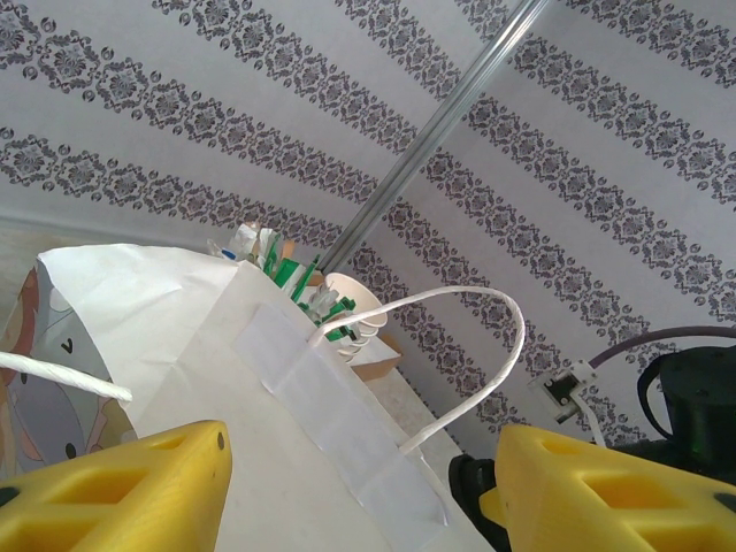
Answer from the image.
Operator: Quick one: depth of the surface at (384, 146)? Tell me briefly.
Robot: The surface at (384, 146) is at a depth of 91.9 centimeters.
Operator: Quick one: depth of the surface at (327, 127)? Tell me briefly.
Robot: The surface at (327, 127) is at a depth of 79.4 centimeters.
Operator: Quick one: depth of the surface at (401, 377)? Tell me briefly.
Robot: The surface at (401, 377) is at a depth of 87.4 centimeters.
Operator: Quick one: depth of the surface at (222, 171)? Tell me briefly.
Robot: The surface at (222, 171) is at a depth of 72.8 centimeters.
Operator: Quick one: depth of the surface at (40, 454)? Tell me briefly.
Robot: The surface at (40, 454) is at a depth of 16.3 centimeters.
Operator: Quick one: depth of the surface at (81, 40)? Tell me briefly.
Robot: The surface at (81, 40) is at a depth of 49.1 centimeters.
